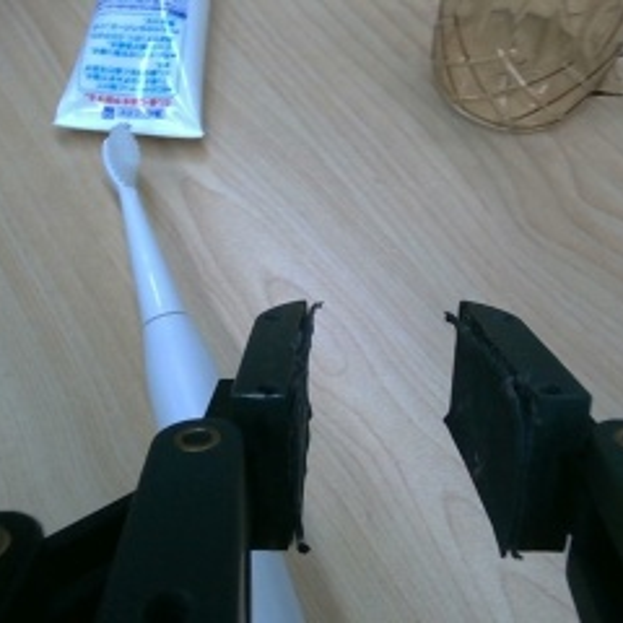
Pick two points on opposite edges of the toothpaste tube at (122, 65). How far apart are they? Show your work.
Real span: about 5.0 cm
Endpoints: (76, 63), (201, 69)
Span in the image = sqrt((201 - 76)^2 + (69 - 63)^2) = 125 px
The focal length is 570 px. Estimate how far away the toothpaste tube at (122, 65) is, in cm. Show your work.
Depth = focal length * real span / span in the image = 570 * 5.0 / 125 = 22.8 cm
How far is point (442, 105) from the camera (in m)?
0.24
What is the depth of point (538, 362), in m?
0.08
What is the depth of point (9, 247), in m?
0.21
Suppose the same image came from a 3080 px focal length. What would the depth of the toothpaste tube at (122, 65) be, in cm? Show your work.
Depth = focal length * real span / span in the image = 3080 * 5.0 / 125 = 123.2 cm
